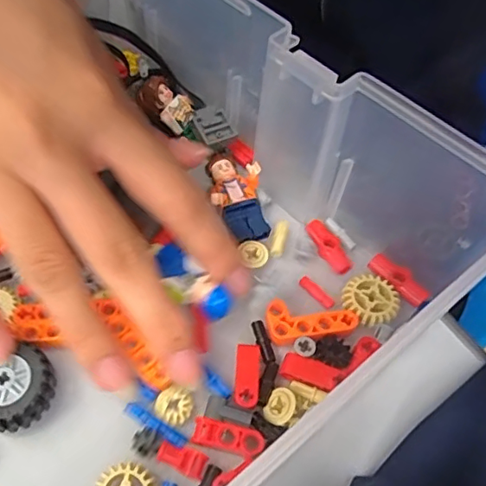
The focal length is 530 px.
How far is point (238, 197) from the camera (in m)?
0.216
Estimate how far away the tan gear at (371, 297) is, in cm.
19.6
